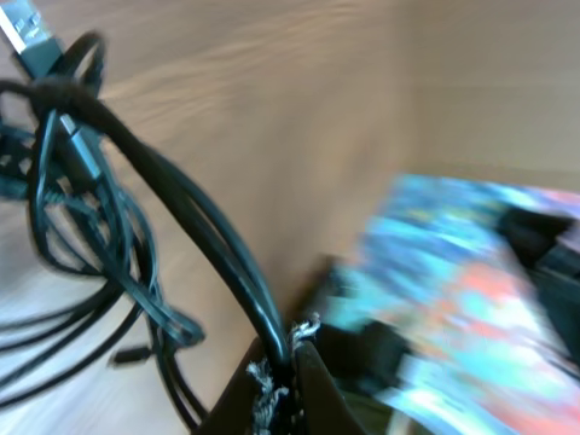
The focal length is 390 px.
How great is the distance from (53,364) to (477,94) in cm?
82.2

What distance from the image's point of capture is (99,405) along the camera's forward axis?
12.76 inches

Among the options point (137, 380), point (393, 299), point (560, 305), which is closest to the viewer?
point (560, 305)

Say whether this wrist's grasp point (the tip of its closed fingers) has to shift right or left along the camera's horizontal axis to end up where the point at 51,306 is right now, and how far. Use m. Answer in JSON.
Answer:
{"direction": "left", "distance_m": 0.169}

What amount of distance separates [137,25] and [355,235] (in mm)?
539

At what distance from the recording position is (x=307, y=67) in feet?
1.692

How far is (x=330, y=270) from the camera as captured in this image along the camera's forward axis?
0.637 meters

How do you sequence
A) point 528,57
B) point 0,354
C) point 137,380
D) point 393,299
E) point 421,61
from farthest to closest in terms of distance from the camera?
1. point 393,299
2. point 421,61
3. point 528,57
4. point 137,380
5. point 0,354

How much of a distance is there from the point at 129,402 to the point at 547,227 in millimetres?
383

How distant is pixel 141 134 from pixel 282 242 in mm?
258

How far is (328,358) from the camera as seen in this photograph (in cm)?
46.4

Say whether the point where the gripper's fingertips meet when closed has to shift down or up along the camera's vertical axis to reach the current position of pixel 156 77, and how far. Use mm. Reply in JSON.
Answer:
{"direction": "up", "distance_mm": 149}

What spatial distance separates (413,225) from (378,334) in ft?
2.050

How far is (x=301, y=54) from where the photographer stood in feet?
1.631

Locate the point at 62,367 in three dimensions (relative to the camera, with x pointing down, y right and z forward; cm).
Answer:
(11.3, -17.1, 29.2)

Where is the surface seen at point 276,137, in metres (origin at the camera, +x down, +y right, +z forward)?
(-0.098, -0.017, 0.479)

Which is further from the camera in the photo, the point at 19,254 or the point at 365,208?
the point at 365,208

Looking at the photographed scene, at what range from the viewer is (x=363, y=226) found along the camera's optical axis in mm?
771

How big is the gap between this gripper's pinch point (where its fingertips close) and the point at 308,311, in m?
0.488

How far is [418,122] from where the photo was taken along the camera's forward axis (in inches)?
34.43

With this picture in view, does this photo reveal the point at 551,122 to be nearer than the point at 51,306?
No

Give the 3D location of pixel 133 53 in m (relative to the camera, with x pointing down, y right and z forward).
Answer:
(-0.127, -0.121, 0.302)

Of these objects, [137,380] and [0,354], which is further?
[137,380]

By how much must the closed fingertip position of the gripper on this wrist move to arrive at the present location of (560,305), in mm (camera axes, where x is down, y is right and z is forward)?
(17, 158, 131)

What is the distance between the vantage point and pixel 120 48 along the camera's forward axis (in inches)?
11.48

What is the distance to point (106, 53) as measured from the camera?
0.283 meters

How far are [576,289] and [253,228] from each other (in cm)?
32.3
